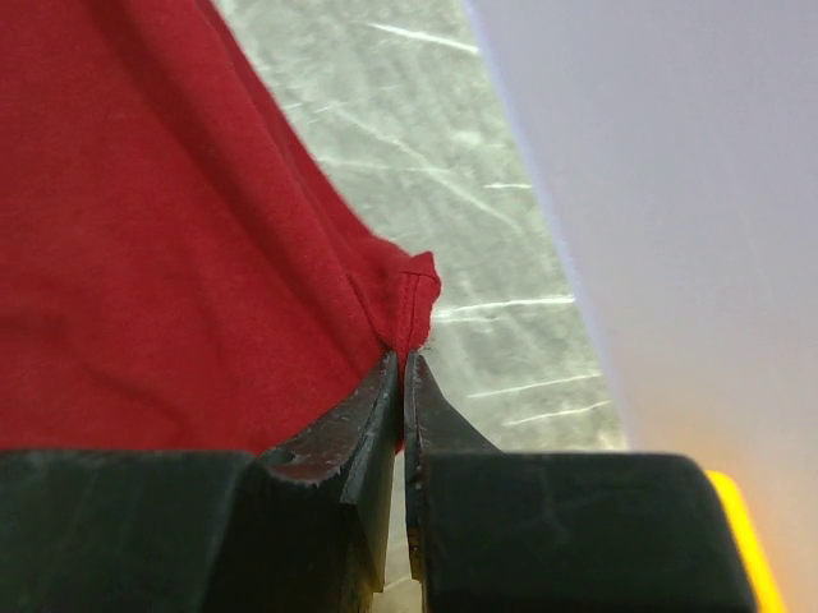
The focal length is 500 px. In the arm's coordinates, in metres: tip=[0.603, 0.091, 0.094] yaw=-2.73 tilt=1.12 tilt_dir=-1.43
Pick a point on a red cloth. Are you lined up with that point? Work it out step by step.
Red cloth: pixel (197, 296)
Spot straight below the gripper: (335, 372)
Error right in the image ≈ -0.052 m
Error up in the image ≈ 0.028 m
Image right, in the arm's axes = (cos(yaw), sin(yaw)) = (cos(-2.73), sin(-2.73)) = (-0.916, -0.400)
Image up, in the arm's axes = (-sin(yaw), cos(yaw)) = (0.400, -0.916)
Move = error right × image right + error up × image up = -0.052 × (-0.916, -0.400) + 0.028 × (0.400, -0.916) = (0.059, -0.005) m
New position = tip + move = (0.603, 0.091) + (0.059, -0.005) = (0.662, 0.086) m
Length of the move = √(0.059² + (-0.005)²) = 0.059 m
Lined up (within 0.02 m)? 0.059 ≥ 0.02, so no
